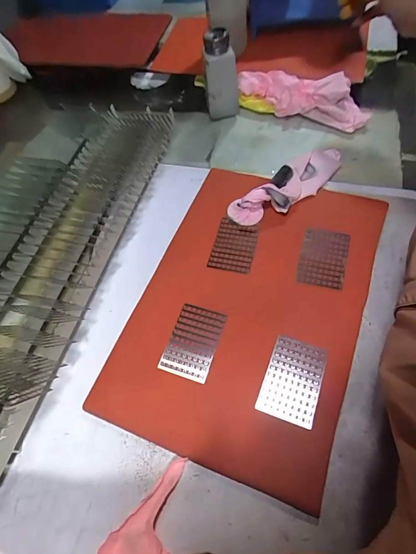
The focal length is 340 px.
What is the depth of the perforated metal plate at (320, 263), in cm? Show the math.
Endpoints: (328, 230), (318, 286)
Real span ≈ 7.3 cm
Span in the image = √((328 − 318)² + (286 − 230)²) = 57 px
Depth = focal length × real span ÷ span in the image = 340 × 7.3 ÷ 57 = 43.5 cm
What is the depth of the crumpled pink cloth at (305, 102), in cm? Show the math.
Endpoints: (238, 81), (369, 111)
Real span ≈ 23.2 cm
Span in the image = √((369 − 238)² + (111 − 81)²) = 134 px
Depth = focal length × real span ÷ span in the image = 340 × 23.2 ÷ 134 = 58.9 cm
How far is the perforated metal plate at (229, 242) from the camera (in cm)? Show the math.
Endpoints: (226, 216), (214, 268)
Real span ≈ 7.3 cm
Span in the image = √((226 − 214)² + (268 − 216)²) = 53 px
Depth = focal length × real span ÷ span in the image = 340 × 7.3 ÷ 53 = 46.8 cm
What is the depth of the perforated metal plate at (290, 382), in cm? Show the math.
Endpoints: (307, 343), (282, 420)
Real span ≈ 8.7 cm
Span in the image = √((307 − 282)² + (420 − 343)²) = 81 px
Depth = focal length × real span ÷ span in the image = 340 × 8.7 ÷ 81 = 36.5 cm
